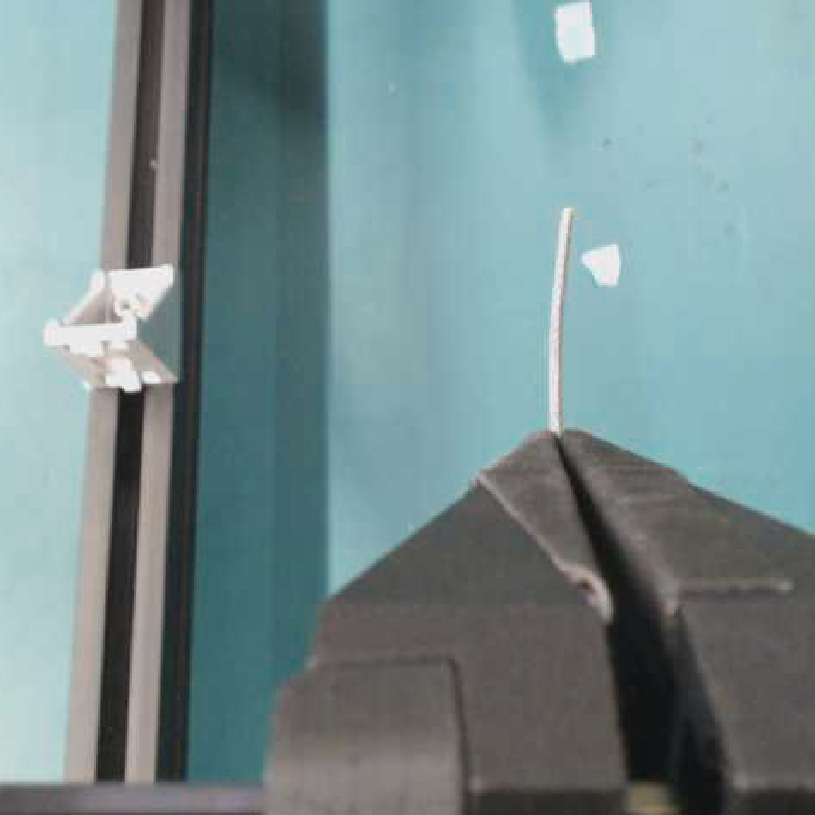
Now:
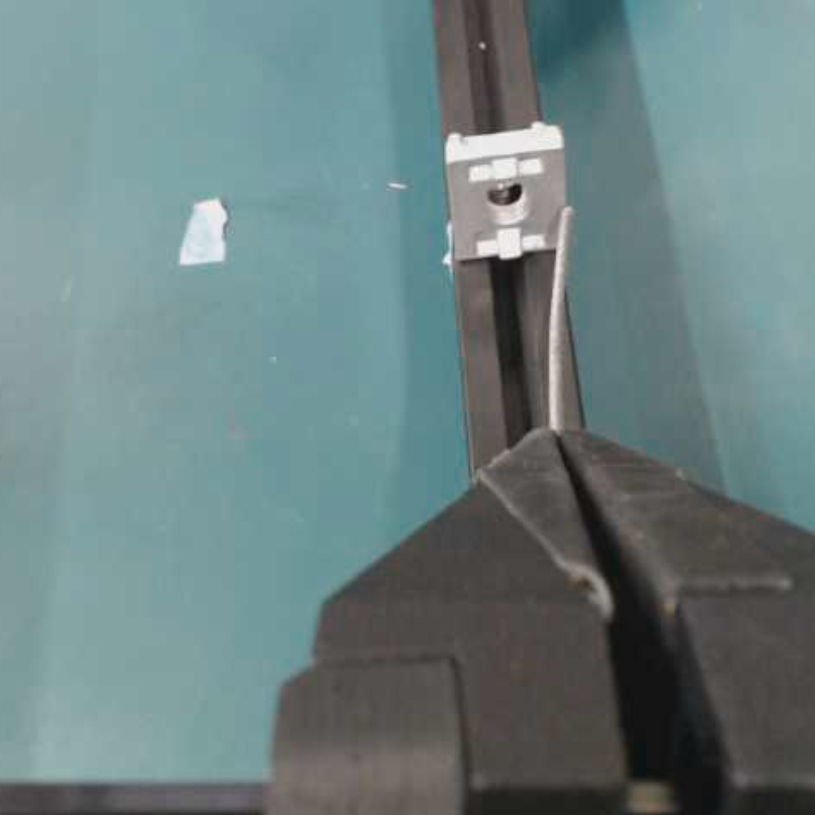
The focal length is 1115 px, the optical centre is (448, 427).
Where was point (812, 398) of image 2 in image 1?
[411, 482]
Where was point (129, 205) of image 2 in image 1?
out of view
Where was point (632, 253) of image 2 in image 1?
[293, 337]
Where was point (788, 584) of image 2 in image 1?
on the gripper
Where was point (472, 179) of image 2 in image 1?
[73, 354]
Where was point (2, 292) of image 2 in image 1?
out of view
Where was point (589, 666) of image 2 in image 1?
on the gripper
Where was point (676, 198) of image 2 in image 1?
[338, 286]
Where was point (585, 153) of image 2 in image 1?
[271, 236]
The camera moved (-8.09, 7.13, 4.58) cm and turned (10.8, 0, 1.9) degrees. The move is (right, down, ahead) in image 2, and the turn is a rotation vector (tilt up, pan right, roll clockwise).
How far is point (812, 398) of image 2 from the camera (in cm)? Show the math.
Same point in image 1: (411, 482)
Lens distortion: small
Without the rotation = (411, 482) rotated by (-10.8, 0, -1.9) degrees = (415, 698)
Parallax in x = 415 - 812 = -397 px
Pixels from centre = 415 - 448 = -33 px
Depth = (focal length × move right - pixels from centre × move ahead) / parallax = (1115 × (-8.09) - (-33) × 4.58) / (-397) = (-9020.35 - (-151.14)) / (-397) = -8869.21 / (-397) = 22.3 cm
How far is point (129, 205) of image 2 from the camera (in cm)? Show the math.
Same point in image 1: out of view, so can't triangulate
Depth by eye ≈ 26.7 cm
